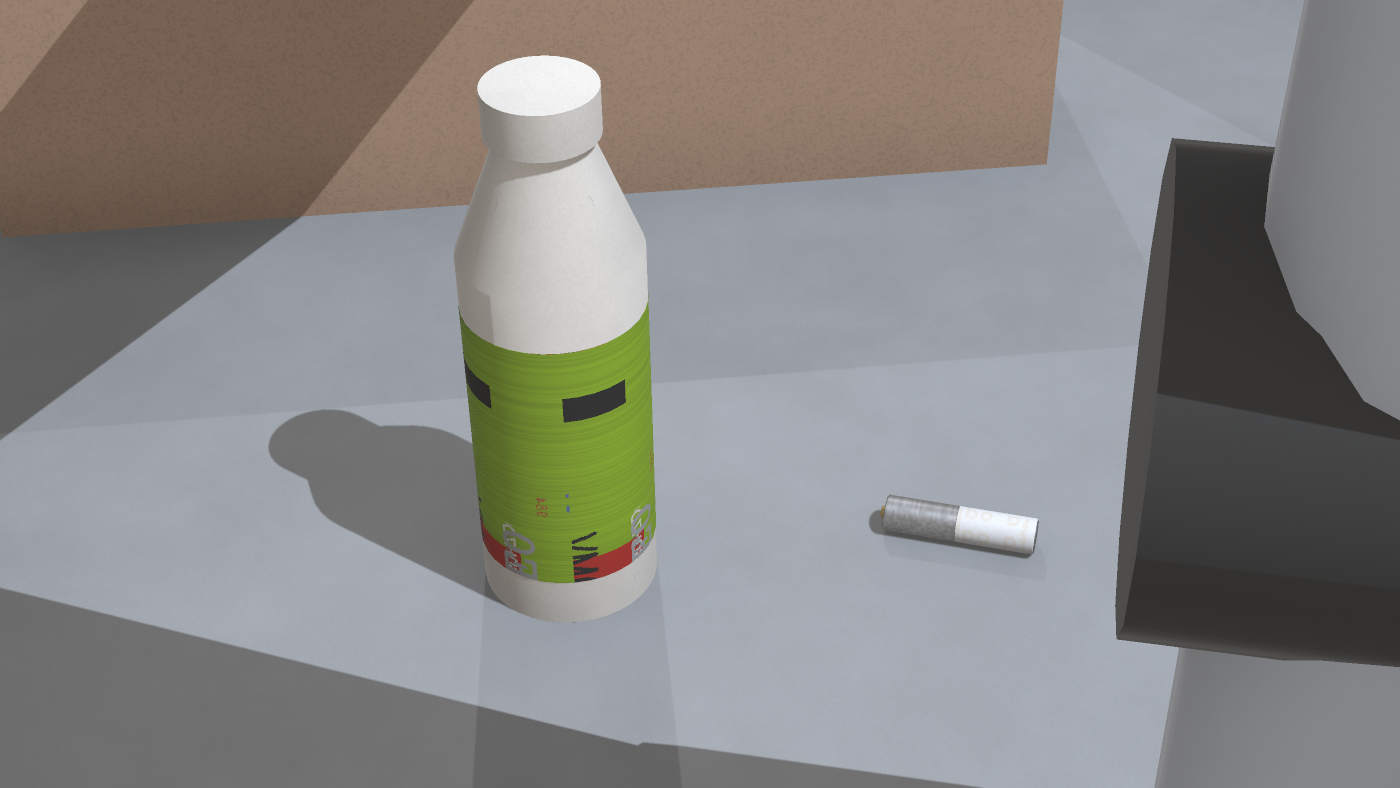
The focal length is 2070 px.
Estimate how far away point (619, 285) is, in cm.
52.0
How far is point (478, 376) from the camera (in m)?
0.539
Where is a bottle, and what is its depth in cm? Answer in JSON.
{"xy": [556, 351], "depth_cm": 52.2}
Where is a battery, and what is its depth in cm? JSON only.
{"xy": [960, 524], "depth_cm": 59.7}
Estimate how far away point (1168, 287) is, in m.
0.307
